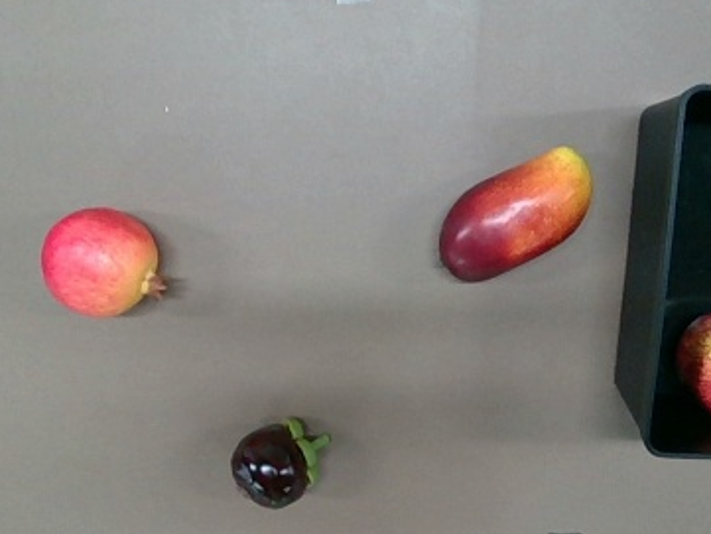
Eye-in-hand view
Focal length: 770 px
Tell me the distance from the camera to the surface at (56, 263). 51.7 cm
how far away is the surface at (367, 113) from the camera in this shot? 55.9 cm
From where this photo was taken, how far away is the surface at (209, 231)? 57.8 cm
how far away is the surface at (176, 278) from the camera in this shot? 58.6 cm
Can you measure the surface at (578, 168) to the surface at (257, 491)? 32.4 cm
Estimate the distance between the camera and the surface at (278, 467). 55.6 cm
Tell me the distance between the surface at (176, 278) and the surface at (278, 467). 16.2 cm
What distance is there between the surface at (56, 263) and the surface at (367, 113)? 24.1 cm
